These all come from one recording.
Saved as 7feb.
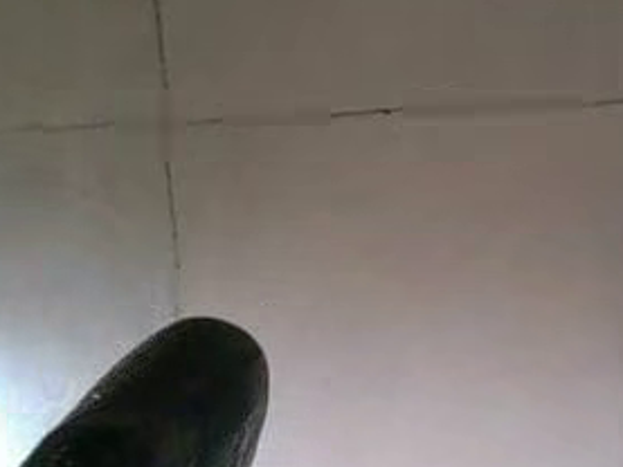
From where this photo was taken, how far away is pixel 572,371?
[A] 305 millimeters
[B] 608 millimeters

[B]

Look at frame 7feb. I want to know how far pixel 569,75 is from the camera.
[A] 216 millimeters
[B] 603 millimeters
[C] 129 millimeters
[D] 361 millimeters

[B]

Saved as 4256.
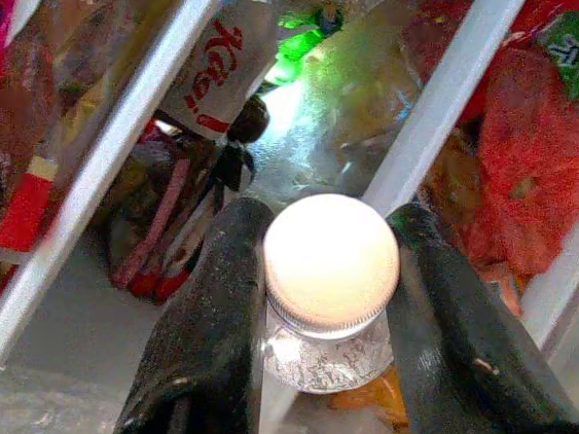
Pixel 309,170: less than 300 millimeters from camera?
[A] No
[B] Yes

[A]

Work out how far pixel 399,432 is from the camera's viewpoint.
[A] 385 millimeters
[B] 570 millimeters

[A]

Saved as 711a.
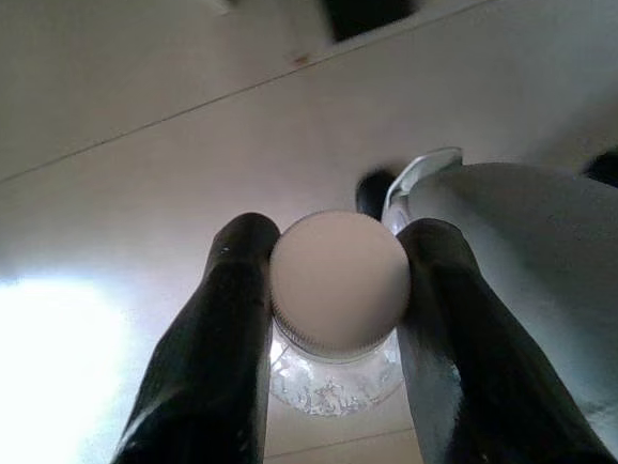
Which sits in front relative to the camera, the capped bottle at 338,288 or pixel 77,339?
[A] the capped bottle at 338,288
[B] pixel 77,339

[A]

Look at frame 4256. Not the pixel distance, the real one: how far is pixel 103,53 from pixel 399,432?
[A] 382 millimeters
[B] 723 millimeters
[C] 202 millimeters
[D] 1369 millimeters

[A]

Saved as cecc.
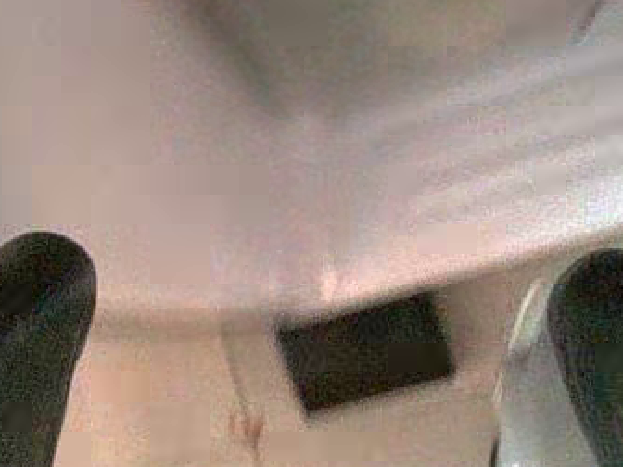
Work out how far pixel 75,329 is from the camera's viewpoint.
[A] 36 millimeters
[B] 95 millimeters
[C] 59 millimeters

[B]

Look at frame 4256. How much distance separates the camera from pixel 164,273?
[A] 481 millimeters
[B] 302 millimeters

[A]

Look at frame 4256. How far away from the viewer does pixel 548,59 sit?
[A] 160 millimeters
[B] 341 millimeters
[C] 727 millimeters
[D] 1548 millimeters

[B]

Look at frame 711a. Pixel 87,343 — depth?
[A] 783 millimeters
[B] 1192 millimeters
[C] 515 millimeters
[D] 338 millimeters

[A]

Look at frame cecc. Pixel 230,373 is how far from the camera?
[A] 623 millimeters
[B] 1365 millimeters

[A]

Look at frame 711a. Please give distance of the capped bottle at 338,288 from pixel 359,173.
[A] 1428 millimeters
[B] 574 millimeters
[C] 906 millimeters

[B]

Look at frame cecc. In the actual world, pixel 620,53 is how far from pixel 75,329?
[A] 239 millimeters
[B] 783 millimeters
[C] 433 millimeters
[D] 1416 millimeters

[C]

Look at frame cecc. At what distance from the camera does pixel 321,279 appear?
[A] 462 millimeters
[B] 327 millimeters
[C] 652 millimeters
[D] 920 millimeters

[A]

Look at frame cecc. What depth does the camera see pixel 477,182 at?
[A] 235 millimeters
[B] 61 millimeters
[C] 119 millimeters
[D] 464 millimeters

[D]

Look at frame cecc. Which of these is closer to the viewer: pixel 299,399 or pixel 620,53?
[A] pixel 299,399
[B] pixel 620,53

[B]

